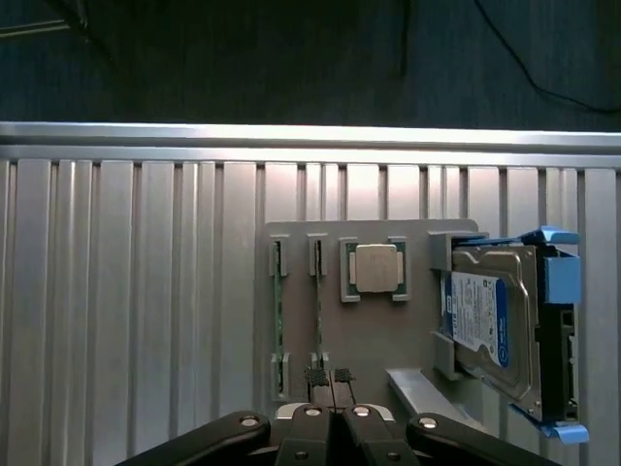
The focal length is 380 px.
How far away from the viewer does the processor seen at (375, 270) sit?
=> approximately 34.9 centimeters
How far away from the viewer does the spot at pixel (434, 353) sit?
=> approximately 35.9 centimeters
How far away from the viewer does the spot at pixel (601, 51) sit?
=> approximately 129.6 centimeters
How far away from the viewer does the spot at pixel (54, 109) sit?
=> approximately 121.7 centimeters
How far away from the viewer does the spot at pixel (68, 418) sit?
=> approximately 35.8 centimeters
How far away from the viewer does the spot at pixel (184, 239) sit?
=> approximately 36.8 centimeters
